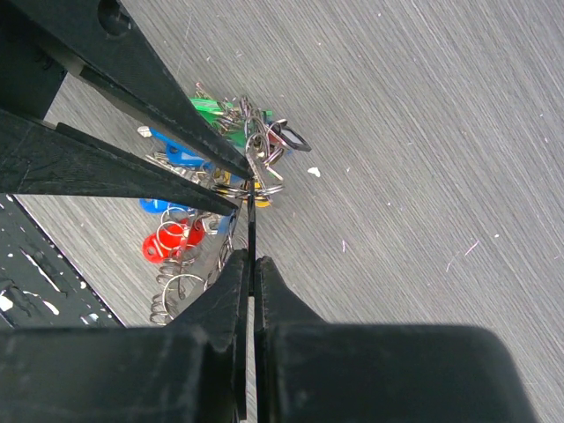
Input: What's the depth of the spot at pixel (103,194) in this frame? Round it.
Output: 11 centimetres.
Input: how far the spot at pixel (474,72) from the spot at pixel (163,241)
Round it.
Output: 29 centimetres.
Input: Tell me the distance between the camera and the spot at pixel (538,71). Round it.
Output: 33 centimetres.
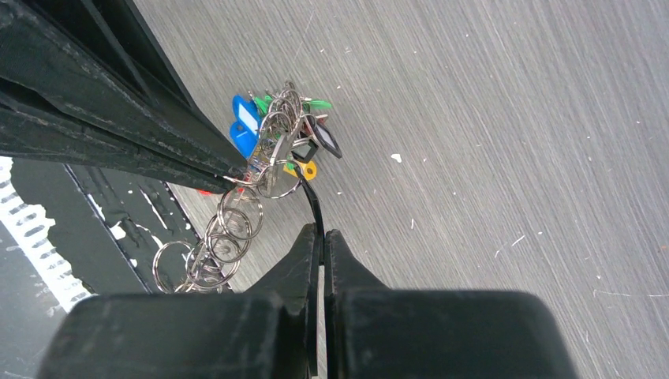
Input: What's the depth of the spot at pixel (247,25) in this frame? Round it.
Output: 29 centimetres.
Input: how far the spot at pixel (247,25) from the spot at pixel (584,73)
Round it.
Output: 33 centimetres.
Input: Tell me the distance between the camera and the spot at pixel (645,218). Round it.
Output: 36 centimetres.
